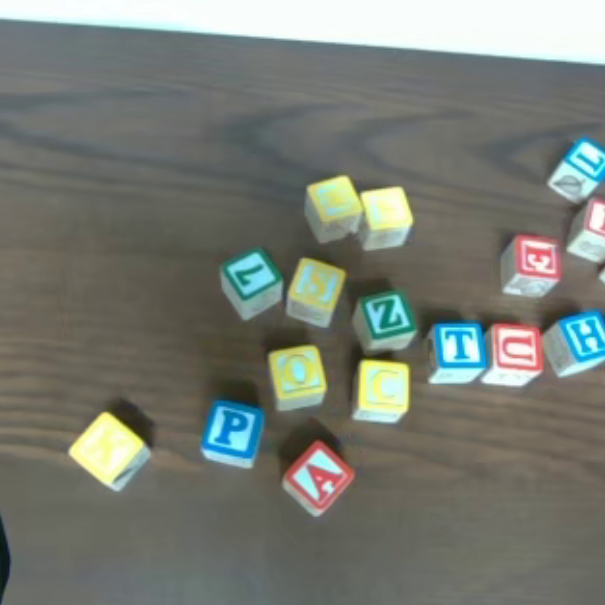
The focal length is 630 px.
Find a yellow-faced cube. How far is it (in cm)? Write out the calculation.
Pixel: (384, 376)
Opposite edges: (381, 361), (381, 420)
Size in the image = 420 − 361 = 59 px
Actual size ≈ 3.6 cm
Depth = focal length × actual size / size in the image = 630 × 3.6 / 59 = 38.4 cm
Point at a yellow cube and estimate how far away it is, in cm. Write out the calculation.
Pixel: (297, 374)
Opposite edges: (293, 347), (302, 406)
Size in the image = √((302 − 293)² + (406 − 347)²) = 60 px
Actual size ≈ 3.5 cm
Depth = focal length × actual size / size in the image = 630 × 3.5 / 60 = 36.8 cm
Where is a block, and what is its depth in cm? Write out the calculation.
Pixel: (108, 451)
Opposite edges: (92, 473), (128, 430)
Size in the image = √((128 − 92)² + (473 − 430)²) = 56 px
Actual size ≈ 2.9 cm
Depth = focal length × actual size / size in the image = 630 × 2.9 / 56 = 32.6 cm
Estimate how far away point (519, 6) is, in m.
0.48
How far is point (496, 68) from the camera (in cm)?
52.1
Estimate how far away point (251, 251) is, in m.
0.40
